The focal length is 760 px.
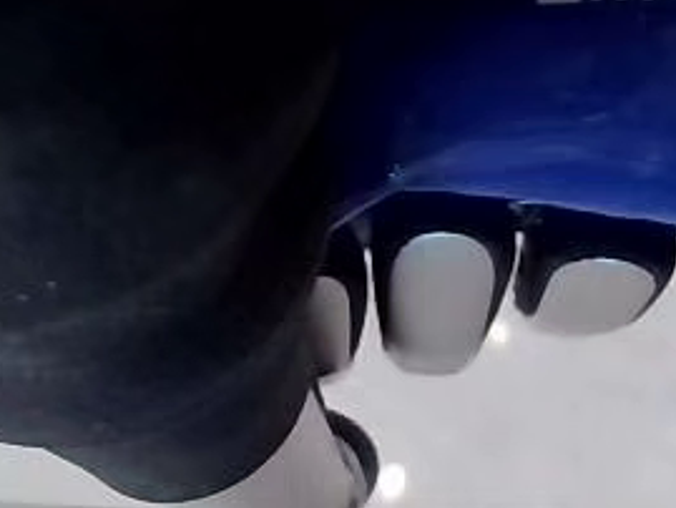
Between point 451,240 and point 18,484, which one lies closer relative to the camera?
point 451,240

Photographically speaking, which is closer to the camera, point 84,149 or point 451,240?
point 84,149

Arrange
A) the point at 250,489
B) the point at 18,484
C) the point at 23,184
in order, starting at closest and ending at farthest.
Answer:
1. the point at 23,184
2. the point at 250,489
3. the point at 18,484

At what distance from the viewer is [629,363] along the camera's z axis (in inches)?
17.83

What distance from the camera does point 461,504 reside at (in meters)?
0.550

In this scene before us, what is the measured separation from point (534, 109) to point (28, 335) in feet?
0.169

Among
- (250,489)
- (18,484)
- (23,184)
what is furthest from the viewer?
(18,484)

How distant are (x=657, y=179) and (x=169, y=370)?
0.052 metres

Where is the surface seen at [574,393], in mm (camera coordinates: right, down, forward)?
(154, 90, 478)

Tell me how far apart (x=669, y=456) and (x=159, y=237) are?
474 millimetres

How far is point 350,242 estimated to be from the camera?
10.3cm

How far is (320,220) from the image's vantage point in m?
0.077

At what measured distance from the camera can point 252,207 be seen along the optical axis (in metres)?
0.063

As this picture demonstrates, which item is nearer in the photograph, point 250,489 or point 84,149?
point 84,149

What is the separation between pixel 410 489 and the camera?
22.48 inches

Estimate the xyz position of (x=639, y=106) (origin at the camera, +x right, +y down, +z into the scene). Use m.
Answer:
(0.029, -0.014, 0.076)

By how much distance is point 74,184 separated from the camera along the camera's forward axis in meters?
0.050

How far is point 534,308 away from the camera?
0.364 ft

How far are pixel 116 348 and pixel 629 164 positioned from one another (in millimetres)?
53

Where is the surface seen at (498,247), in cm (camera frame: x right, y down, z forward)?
(2.1, -0.1, 10.1)

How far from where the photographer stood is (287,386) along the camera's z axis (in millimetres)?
80
